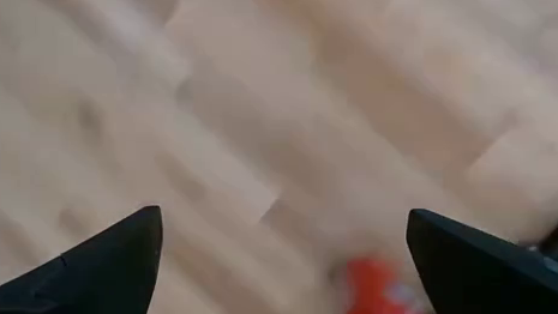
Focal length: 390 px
[INFO] viewer distance to the spot at (119, 170): 15.3 inches
[INFO] viewer distance to the spot at (477, 240): 3.4 inches
[INFO] viewer distance to the spot at (328, 278): 14.8 inches
[INFO] viewer distance to the spot at (156, 263): 3.9 inches
[INFO] viewer distance to the spot at (545, 23): 13.4 inches
